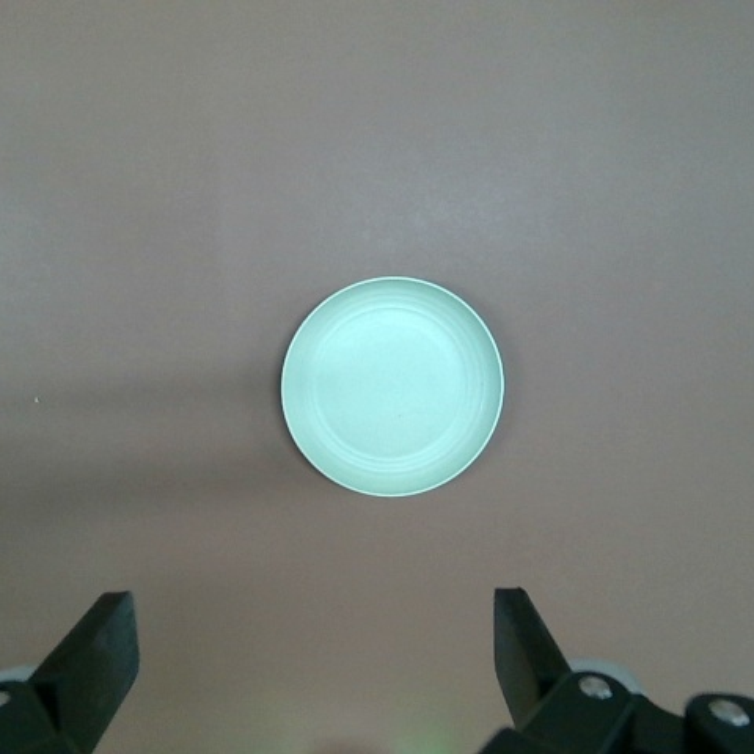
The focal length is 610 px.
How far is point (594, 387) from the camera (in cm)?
63.6
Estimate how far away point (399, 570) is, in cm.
66.3
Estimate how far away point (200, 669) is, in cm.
67.6
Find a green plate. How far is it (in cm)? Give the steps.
Position in the image: (393, 387)
Endpoints: (313, 465), (471, 308)
Span in the image = sqrt((471 - 313)^2 + (465 - 308)^2) = 223 px
Physical span: about 22.5 cm
Depth = focal length * physical span / span in the image = 610 * 22.5 / 223 = 61.5 cm
